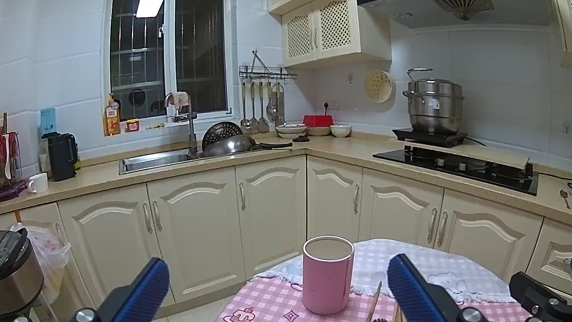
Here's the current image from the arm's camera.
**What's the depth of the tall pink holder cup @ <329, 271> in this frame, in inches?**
15 in

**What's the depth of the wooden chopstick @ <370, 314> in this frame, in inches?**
15 in

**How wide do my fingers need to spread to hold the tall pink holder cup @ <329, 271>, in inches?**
3 in

